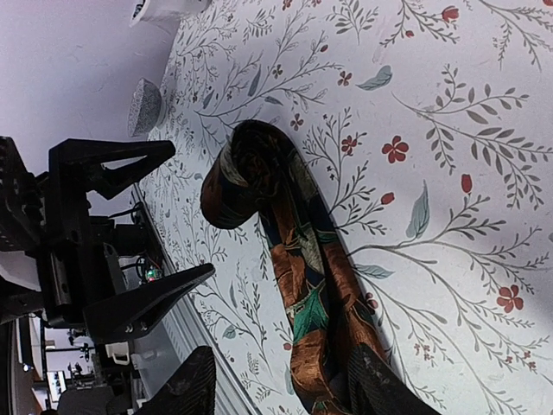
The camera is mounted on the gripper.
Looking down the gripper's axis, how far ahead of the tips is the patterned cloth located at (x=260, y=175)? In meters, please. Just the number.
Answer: 0.148
